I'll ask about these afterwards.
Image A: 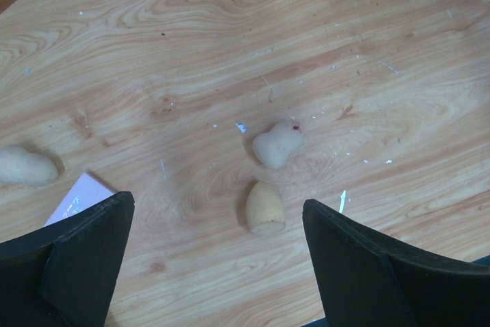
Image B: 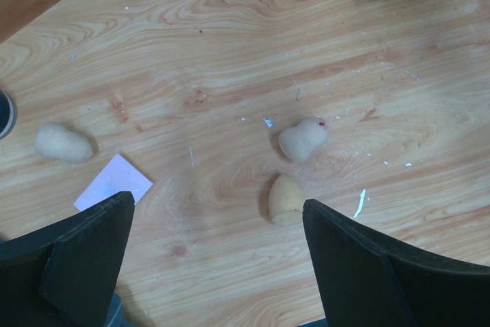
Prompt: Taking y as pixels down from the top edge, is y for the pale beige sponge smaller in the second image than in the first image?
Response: yes

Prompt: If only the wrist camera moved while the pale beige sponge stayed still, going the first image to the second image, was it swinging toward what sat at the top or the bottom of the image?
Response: the bottom

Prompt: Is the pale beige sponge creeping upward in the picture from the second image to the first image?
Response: no

